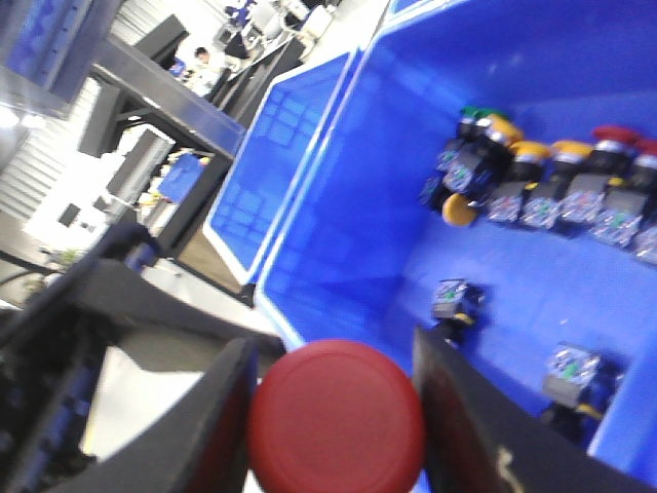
Measured from the camera, point (232, 417) is 9.0 centimetres away.
Given point (503, 164) and point (352, 276), the farther one from the lens is point (352, 276).
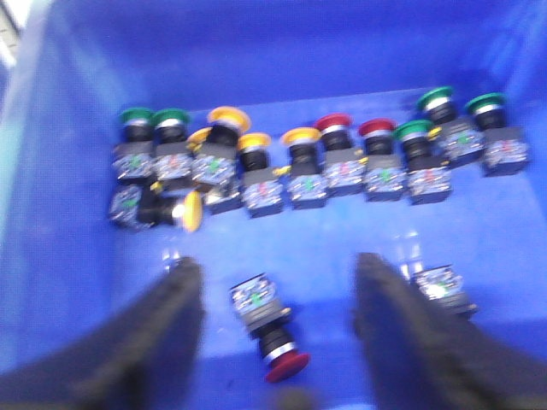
Measured from the camera, point (232, 286) is 37.5 centimetres away.
Given point (108, 237) and point (66, 393), the farther one from the lens is point (108, 237).
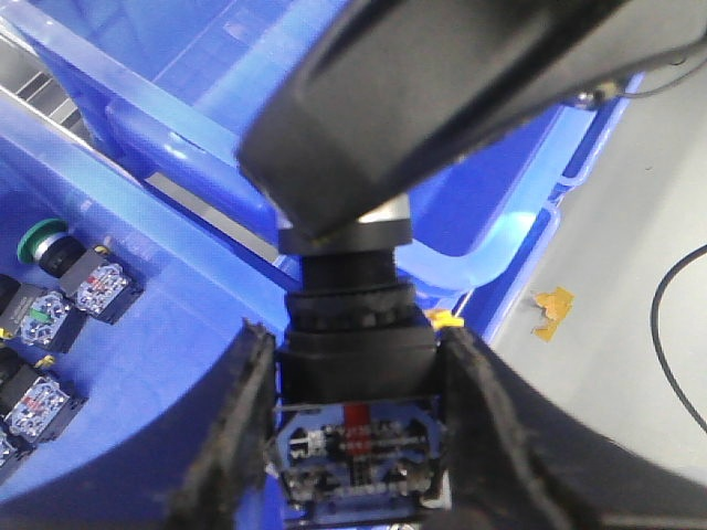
Measured from the camera, point (187, 127) is 25.8 centimetres away.
Given point (576, 396) and point (357, 66), the farther one from the lens is point (576, 396).
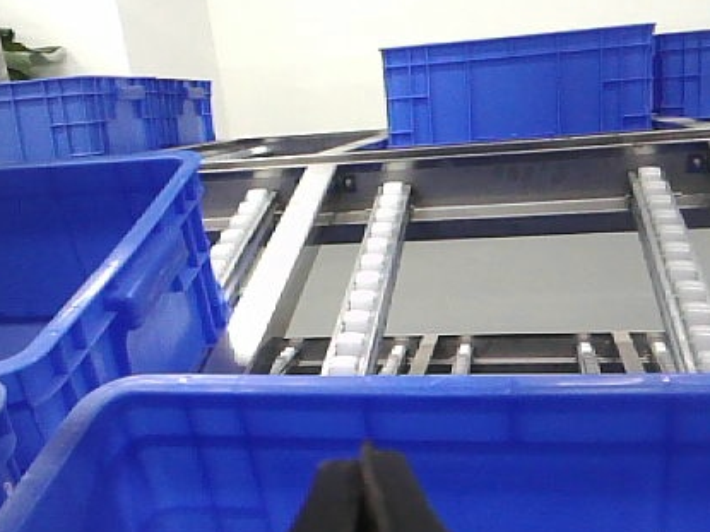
Measured from the camera, point (488, 484) is 41.9 centimetres away.
Given point (14, 141) and point (112, 452), the farther one from the lens is point (14, 141).
